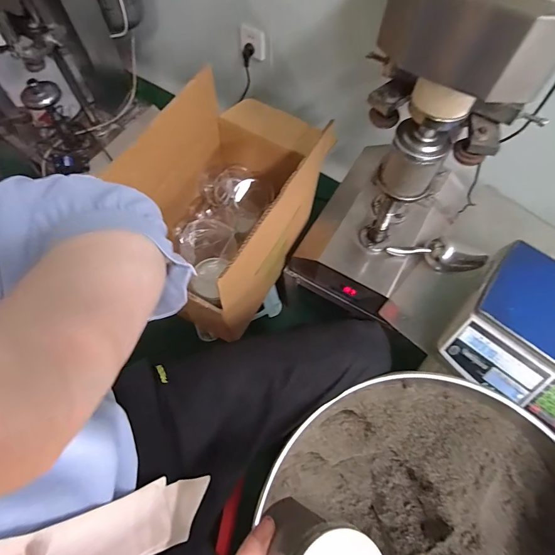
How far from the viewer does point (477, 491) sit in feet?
1.780

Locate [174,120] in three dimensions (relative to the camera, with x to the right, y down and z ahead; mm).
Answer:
(-196, -300, 677)

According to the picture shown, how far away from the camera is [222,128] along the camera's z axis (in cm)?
80.5

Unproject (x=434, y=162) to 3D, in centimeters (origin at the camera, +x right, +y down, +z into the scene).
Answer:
(24.3, -17.8, 54.7)

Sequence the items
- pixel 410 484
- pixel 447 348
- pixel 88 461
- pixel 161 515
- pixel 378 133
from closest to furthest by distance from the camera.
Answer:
pixel 88 461, pixel 161 515, pixel 410 484, pixel 447 348, pixel 378 133

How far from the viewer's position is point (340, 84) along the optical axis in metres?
1.136

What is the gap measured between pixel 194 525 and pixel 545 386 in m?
0.617

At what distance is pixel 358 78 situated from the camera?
109.0cm

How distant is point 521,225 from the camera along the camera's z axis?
880 millimetres

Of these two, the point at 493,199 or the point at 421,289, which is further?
the point at 493,199

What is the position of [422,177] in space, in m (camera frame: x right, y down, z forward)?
(0.234, -0.162, 0.574)

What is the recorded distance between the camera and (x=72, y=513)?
0.872 ft

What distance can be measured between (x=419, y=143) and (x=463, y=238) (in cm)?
40.8

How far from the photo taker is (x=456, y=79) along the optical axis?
368mm

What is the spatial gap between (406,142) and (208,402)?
1.609 ft

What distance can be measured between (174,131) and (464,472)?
0.774 m

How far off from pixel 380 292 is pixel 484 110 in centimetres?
39.0

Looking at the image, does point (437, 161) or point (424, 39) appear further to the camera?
point (437, 161)

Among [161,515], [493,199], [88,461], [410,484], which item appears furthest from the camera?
[493,199]

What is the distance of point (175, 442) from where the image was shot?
0.449m

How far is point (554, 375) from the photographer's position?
616mm

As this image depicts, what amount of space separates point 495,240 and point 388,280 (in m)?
0.300

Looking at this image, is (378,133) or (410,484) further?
(378,133)
